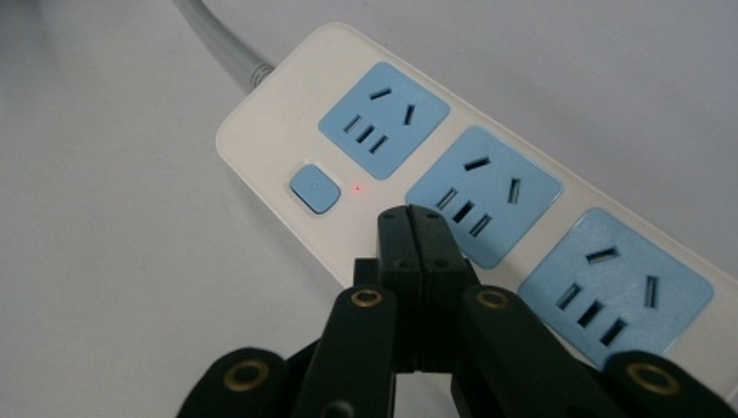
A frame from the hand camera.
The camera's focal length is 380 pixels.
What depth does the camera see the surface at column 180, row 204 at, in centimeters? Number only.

17.3

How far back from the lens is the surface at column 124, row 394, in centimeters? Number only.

15.0

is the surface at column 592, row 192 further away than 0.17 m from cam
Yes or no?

No.

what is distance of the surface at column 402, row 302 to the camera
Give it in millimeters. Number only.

74

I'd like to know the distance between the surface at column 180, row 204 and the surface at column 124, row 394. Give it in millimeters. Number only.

80

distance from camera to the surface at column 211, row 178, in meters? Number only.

0.173

